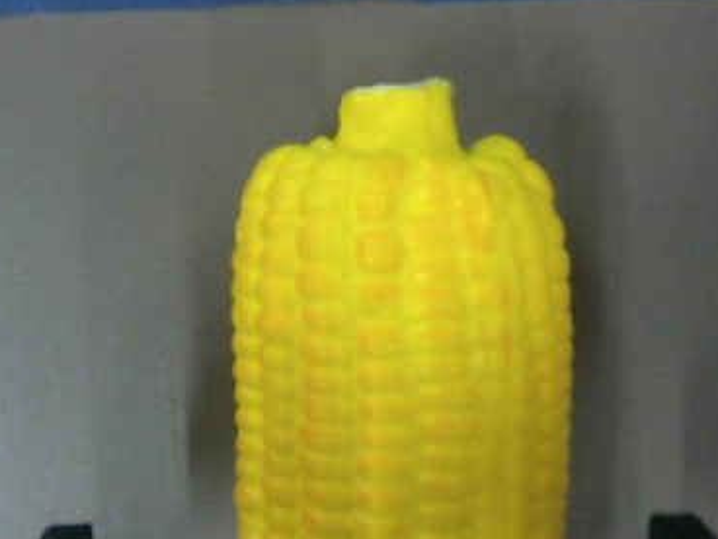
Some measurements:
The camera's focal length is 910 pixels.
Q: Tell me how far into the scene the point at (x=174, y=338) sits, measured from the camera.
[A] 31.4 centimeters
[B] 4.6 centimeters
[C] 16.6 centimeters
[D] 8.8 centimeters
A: C
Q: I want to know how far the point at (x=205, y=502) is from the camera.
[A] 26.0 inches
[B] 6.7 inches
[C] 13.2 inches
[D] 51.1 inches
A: B
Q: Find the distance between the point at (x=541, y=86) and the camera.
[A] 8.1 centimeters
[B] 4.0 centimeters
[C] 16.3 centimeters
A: C
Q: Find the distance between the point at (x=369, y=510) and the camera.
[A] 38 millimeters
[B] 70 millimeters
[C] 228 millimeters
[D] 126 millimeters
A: D
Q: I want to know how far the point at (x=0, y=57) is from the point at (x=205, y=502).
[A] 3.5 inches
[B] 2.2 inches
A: A
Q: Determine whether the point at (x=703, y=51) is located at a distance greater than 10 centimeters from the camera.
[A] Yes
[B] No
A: A
